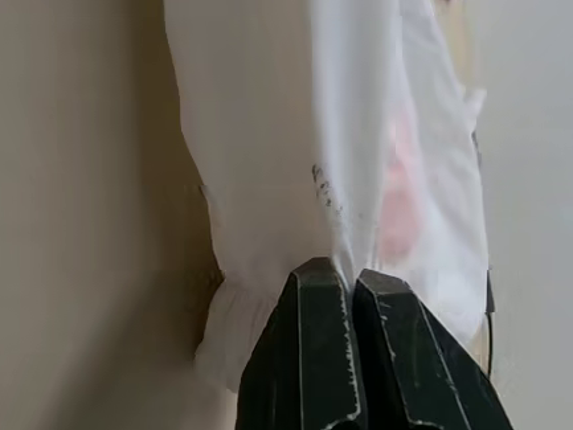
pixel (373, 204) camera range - 4 in.
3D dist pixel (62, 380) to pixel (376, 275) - 2 in.
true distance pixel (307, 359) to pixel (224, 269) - 2 in.
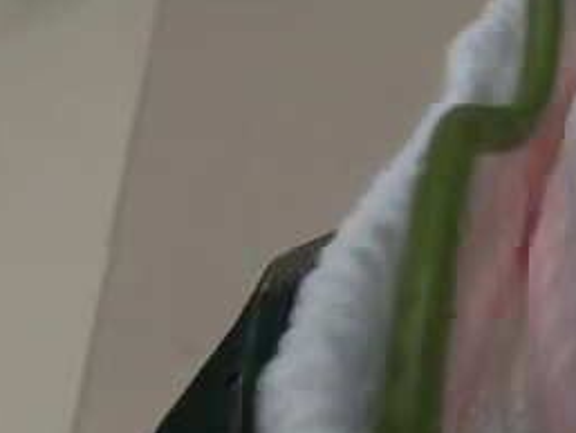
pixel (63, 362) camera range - 16 in.
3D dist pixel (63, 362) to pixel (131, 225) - 3 in.
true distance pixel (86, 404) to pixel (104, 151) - 7 in.
